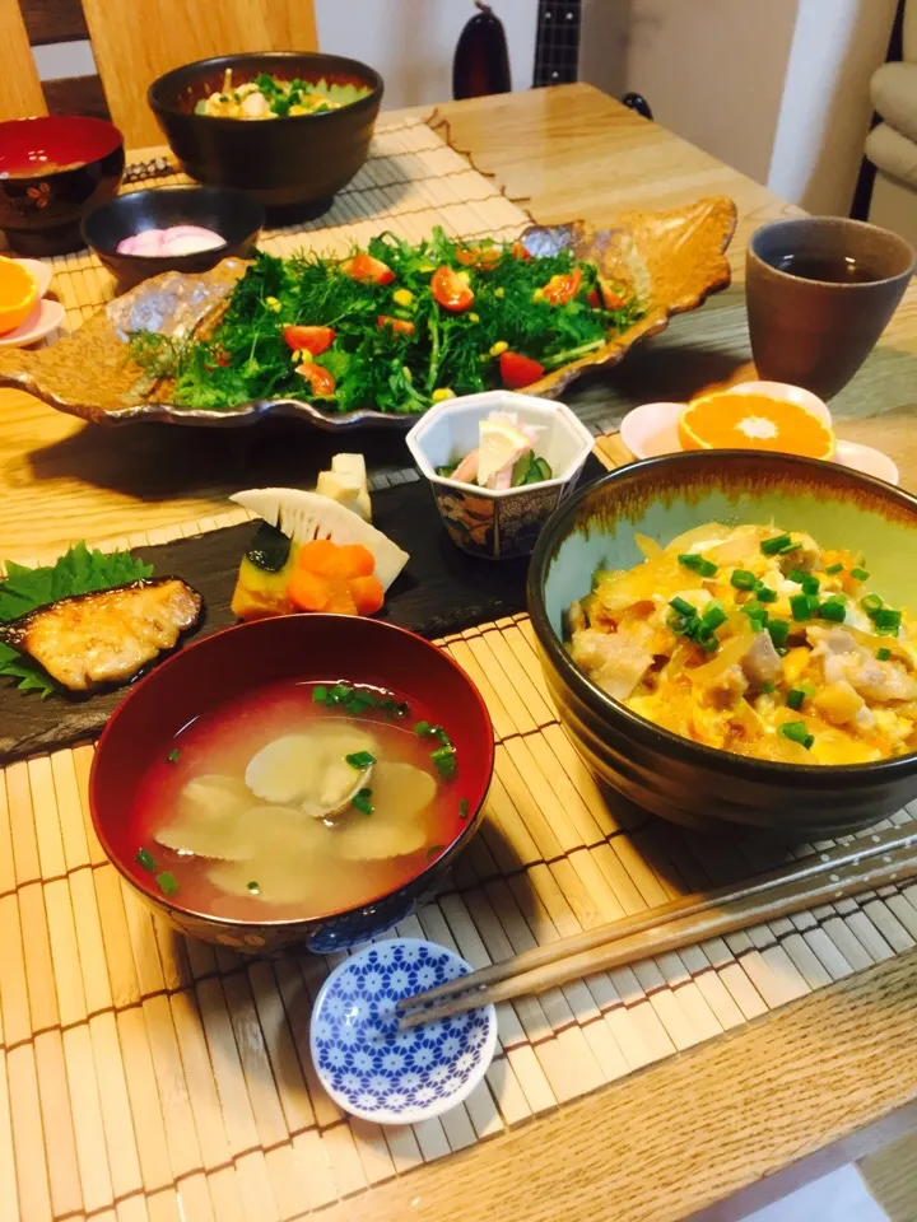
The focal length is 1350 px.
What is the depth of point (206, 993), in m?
0.360
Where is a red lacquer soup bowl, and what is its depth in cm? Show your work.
Position in the image: (246, 676)
Edges: (89, 798), (487, 714)
Size in pixels = sqrt((487 - 89)**2 + (798 - 714)**2) = 407 px
Physical size ~ 11.6 cm
Depth = focal length * physical size / size in pixels = 1350 * 11.6 / 407 = 38.5 cm
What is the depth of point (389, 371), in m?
0.530
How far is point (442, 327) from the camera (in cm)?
54.9
